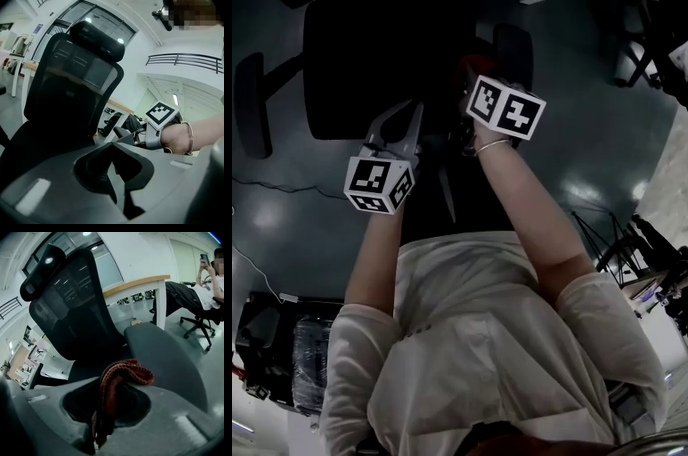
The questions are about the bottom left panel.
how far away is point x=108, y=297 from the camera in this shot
About 28.4 cm
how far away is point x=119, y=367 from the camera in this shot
About 8.0 cm
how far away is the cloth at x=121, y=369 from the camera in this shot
About 8.0 cm
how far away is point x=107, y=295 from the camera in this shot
About 27.8 cm
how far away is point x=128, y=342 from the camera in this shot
About 14.0 cm
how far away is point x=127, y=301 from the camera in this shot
About 201.9 cm
